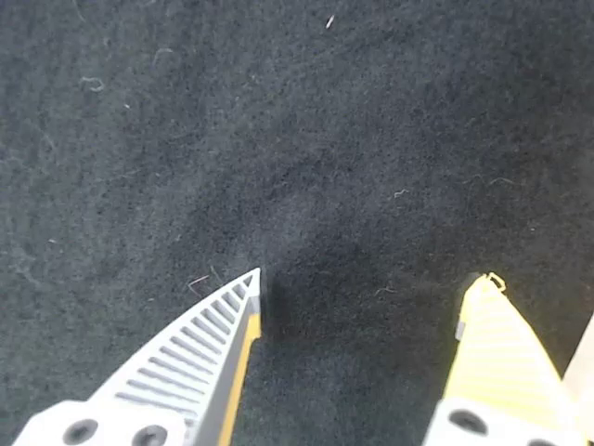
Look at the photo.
estimated depth of the point at (442, 27) - 11.9 centimeters
distance from camera to the point at (126, 152) - 12.2 centimeters
the point at (65, 189) observed depth - 12.3 centimeters
the point at (573, 31) range from camera - 11.8 centimeters
the point at (82, 177) depth - 12.3 centimeters
